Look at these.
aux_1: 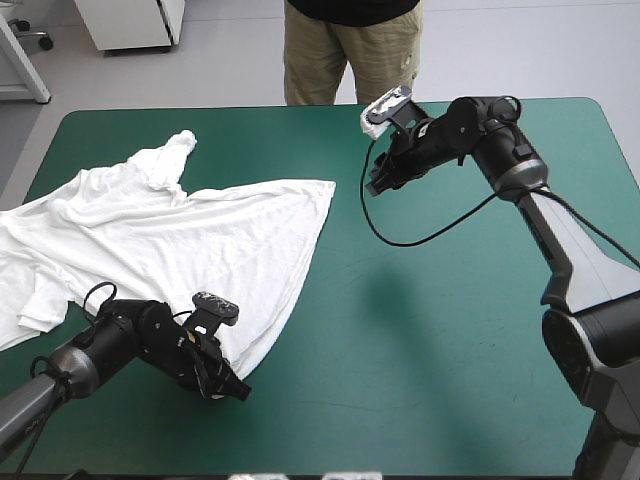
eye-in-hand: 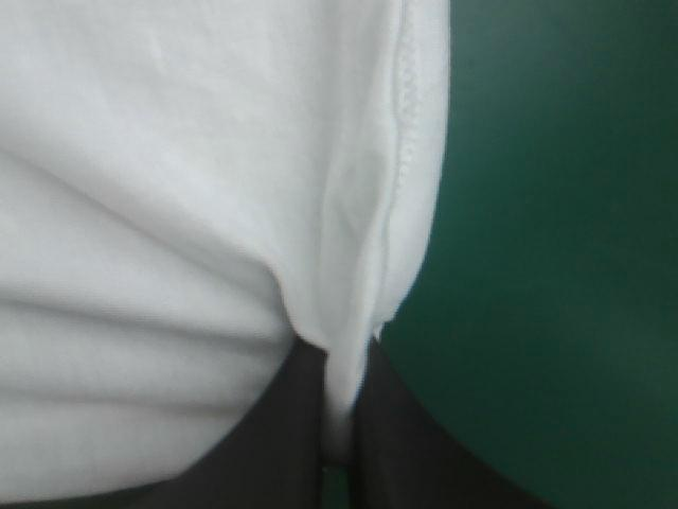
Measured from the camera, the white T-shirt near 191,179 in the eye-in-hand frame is 113 mm away.
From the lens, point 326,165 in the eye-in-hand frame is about 120 mm away.
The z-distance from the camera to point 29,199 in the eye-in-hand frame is 111 mm.
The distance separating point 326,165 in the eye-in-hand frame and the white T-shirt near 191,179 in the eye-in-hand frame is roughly 30 mm.
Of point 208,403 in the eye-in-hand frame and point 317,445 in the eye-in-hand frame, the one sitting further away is point 208,403 in the eye-in-hand frame.
